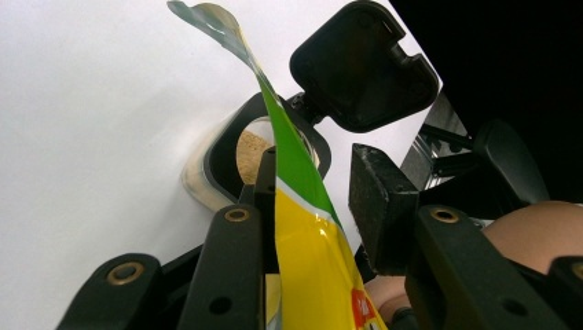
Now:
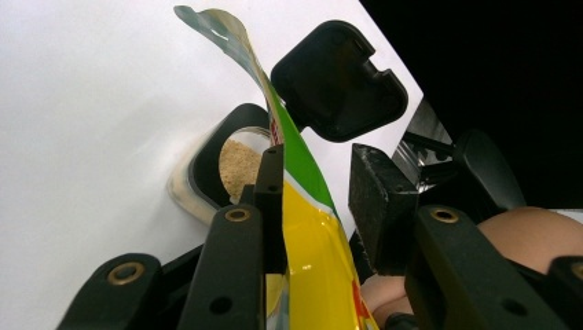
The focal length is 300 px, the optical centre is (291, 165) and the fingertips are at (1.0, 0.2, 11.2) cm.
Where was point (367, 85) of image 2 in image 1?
[394, 72]
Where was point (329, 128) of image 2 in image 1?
[350, 118]
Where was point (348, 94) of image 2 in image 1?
[372, 81]
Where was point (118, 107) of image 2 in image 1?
[131, 96]
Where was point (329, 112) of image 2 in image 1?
[349, 100]
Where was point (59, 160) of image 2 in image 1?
[73, 150]
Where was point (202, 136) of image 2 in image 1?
[218, 126]
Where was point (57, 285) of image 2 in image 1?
[72, 276]
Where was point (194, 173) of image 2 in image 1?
[210, 165]
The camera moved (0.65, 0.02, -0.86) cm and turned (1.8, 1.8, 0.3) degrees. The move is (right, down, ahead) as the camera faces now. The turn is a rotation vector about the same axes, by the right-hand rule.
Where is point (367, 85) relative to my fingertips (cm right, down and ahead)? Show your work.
In image 1: (394, 72)
Lens distortion: small
Corrected for the turn = (394, 72) rotated by (-1.8, -1.8, -0.3) degrees = (382, 83)
Shift in x = 382 - 367 = 15 px
Pixels from centre = 382 - 291 = 91 px
Depth = (focal length · move right - pixels from centre · move ahead) / shift = (300 · 0.65 - 91 · (-0.86)) / 15 = (195 - (-78.26)) / 15 = 273.26 / 15 = 18.2 cm
Right of the camera = (x - centre x) · depth / focal length = (367 - 291) · 18.2 / 300 = 4.6 cm
Down from the camera = (y - centre y) · depth / focal length = (85 - 165) · 18.2 / 300 = -4.9 cm
Offset = (right, down, depth) - fingertips = (4.6, -4.9, 18.2) - (1.0, 0.2, 11.2) = (3.6, -5.1, 7.0) cm
Between the fingers? no
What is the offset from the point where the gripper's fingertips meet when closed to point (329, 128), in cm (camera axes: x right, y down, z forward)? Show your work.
In image 1: (350, 118)
Lens distortion: small
Corrected for the turn = (350, 118) rotated by (-1.8, -1.8, -0.3) degrees = (340, 128)
Shift in x = 340 - 329 = 11 px
Pixels from centre = 340 - 291 = 49 px
Depth = (focal length · move right - pixels from centre · move ahead) / shift = (300 · 0.65 - 49 · (-0.86)) / 11 = (195 - (-42.14)) / 11 = 237.14 / 11 = 21.6 cm
Right of the camera = (x - centre x) · depth / focal length = (329 - 291) · 21.6 / 300 = 2.7 cm
Down from the camera = (y - centre y) · depth / focal length = (128 - 165) · 21.6 / 300 = -2.7 cm
Offset = (right, down, depth) - fingertips = (2.7, -2.7, 21.6) - (1.0, 0.2, 11.2) = (1.7, -2.9, 10.4) cm
Between the fingers? no
